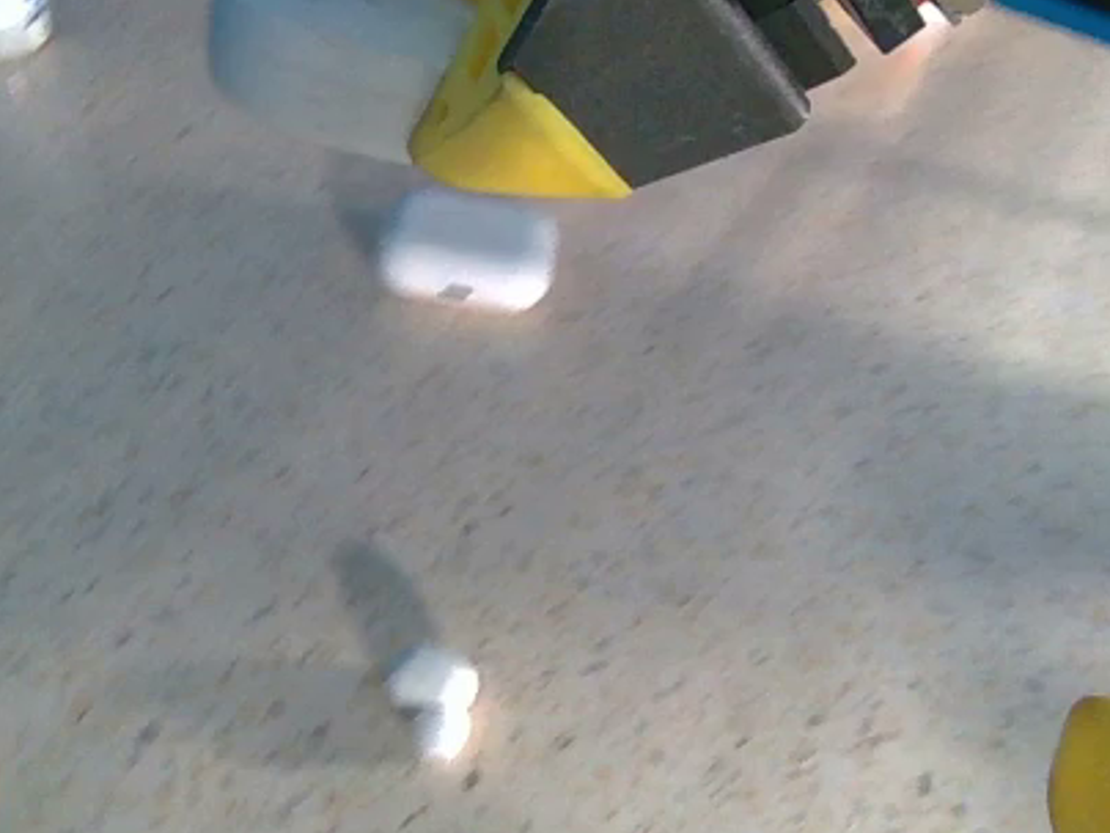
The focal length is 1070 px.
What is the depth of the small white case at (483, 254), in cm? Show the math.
Actual size ≈ 5.8 cm
Opposite edges: (380, 234), (553, 268)
Size in the image = √((553 − 380)² + (268 − 234)²) = 176 px
Distance = focal length × actual size / size in the image = 1070 × 5.8 / 176 = 35.3 cm
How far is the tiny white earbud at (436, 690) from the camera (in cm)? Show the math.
Actual size ≈ 2.5 cm
Opposite edges: (415, 649), (466, 746)
Size in the image = √((466 − 415)² + (746 − 649)²) = 110 px
Distance = focal length × actual size / size in the image = 1070 × 2.5 / 110 = 24.3 cm
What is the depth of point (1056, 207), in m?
0.452
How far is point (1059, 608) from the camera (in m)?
0.301
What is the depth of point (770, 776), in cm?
25.4
